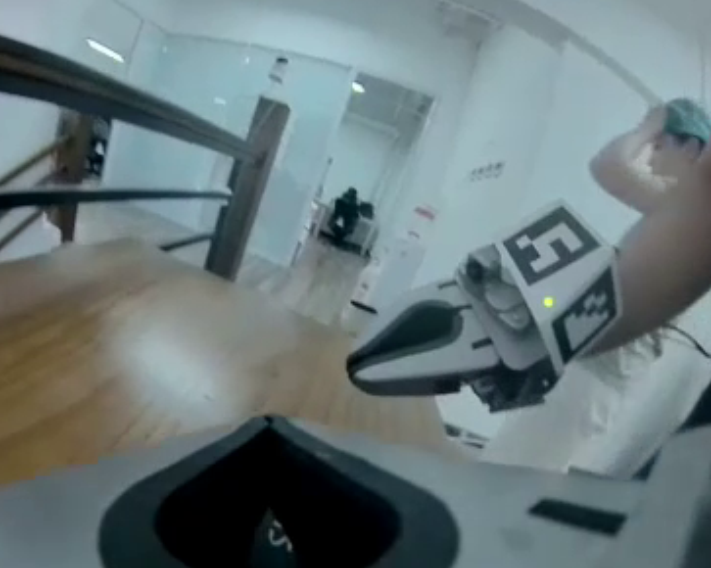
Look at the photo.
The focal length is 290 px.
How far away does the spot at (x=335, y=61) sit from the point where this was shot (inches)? Looks like 108 inches.
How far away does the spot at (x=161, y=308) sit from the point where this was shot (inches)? Looks like 12 inches.
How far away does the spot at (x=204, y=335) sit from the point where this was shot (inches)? Looks like 12 inches.
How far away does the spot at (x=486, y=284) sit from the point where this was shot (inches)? Looks like 9 inches.
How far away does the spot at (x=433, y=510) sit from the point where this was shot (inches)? Looks like 2 inches.
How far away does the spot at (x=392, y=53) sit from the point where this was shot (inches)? Looks like 107 inches.
